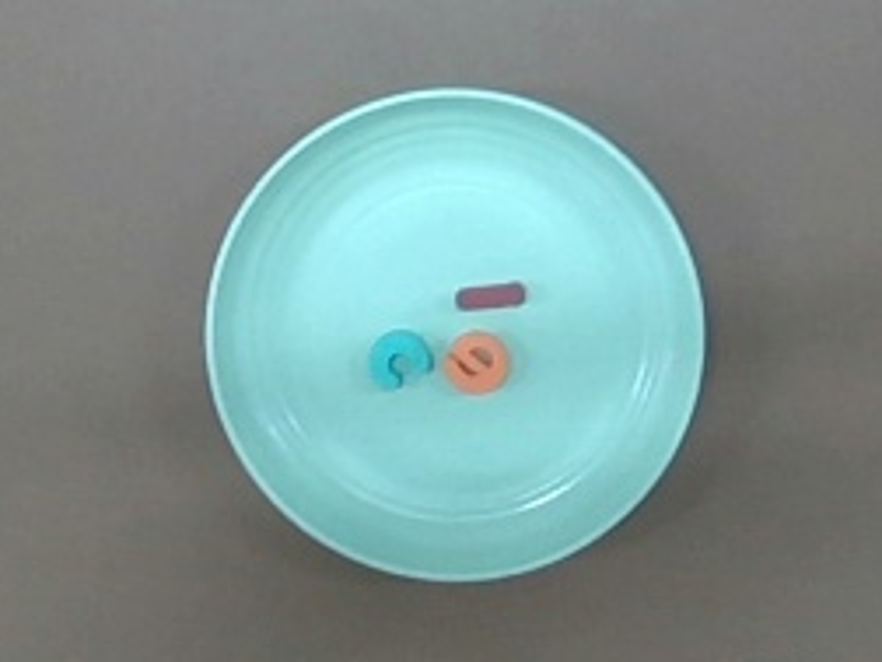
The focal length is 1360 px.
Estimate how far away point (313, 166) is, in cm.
54.2
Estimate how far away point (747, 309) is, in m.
0.56
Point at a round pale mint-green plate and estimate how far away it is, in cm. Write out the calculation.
Pixel: (411, 201)
Opposite edges: (208, 336), (705, 336)
Size in the image = 705 - 208 = 497 px
Real size ≈ 19.7 cm
Depth = focal length * real size / size in the image = 1360 * 19.7 / 497 = 53.9 cm
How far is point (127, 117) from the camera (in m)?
0.56
